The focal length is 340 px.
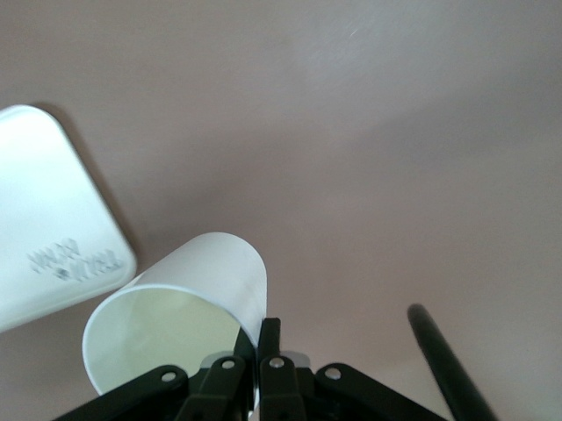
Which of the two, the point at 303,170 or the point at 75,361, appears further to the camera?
the point at 75,361

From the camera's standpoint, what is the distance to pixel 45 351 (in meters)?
0.439

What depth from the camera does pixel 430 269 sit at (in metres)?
0.419

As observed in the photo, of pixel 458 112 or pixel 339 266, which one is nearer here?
pixel 458 112

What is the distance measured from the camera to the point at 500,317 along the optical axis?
1.455 feet

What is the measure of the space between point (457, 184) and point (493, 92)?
0.337 ft

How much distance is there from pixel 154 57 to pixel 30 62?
0.407ft

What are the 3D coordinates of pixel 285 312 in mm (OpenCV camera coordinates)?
(3, 128, 431)

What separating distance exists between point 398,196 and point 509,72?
17.0 cm

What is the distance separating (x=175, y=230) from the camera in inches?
15.52

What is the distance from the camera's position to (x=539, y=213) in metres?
0.400

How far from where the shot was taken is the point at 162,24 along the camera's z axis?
0.330 m

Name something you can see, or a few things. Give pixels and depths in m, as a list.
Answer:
- cup [184, 307]: 0.190 m

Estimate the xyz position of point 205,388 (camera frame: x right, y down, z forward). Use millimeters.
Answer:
(-23, 53, 101)

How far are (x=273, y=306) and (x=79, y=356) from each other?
0.872ft

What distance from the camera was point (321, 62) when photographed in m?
0.344

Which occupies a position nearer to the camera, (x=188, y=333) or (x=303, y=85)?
(x=188, y=333)

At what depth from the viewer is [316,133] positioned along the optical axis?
0.366m
